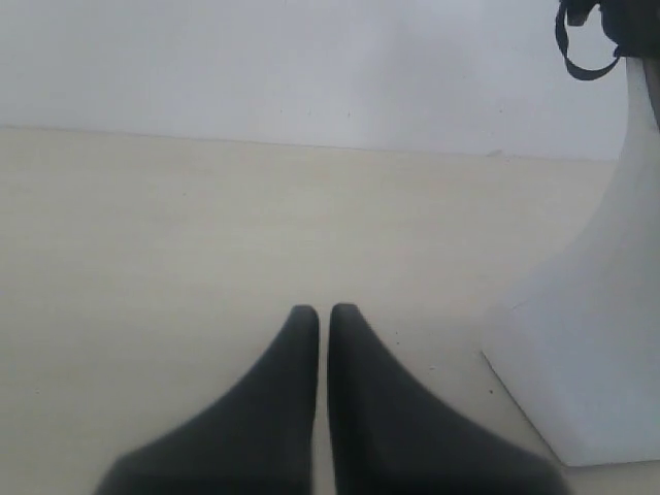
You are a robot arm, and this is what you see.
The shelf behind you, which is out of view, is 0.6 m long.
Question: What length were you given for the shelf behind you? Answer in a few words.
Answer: 0.6 m

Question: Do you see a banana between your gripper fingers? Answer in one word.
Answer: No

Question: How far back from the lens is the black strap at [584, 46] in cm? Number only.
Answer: 59.1

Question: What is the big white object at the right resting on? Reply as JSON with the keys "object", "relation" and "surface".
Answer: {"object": "white object", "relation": "on", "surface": "beige surface"}

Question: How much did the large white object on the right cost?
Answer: I can't tell its price from this photo.

